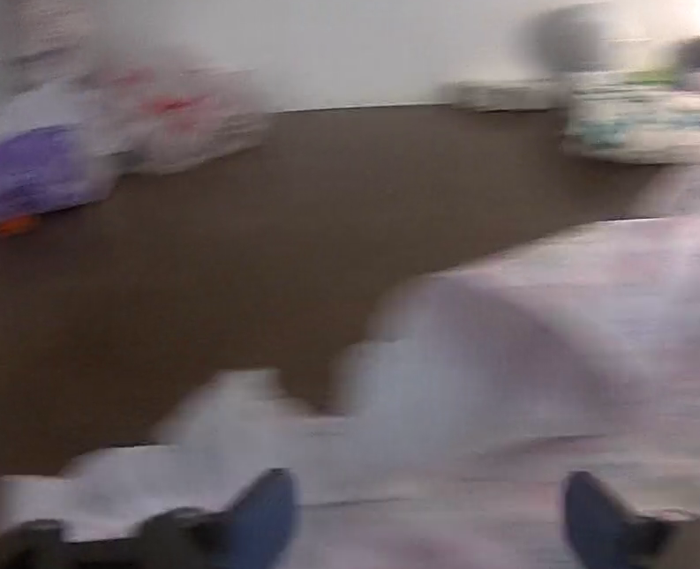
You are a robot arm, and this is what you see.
### From where this photo was taken, how far away is the spot at pixel [315, 397]? In m, please.
0.320 meters

### From where this photo was taken, how far away is the spot at pixel [182, 274]? In m, please.
0.453 meters

### From where this photo was taken, how far away is the spot at pixel [72, 448]? In m, please.
0.307 meters

### From where this photo was taken, how far away is the spot at pixel [16, 325]? In m, please.
0.426 meters

### From where this photo was taken, how far away is the spot at pixel [342, 101]? In m, please.
0.881 meters

### From where this photo was taken, how far away is the spot at pixel [337, 348]? In m, please.
0.354 meters

### Check whether the distance from the camera to the spot at pixel [346, 194] exceeds 0.7 meters.
no

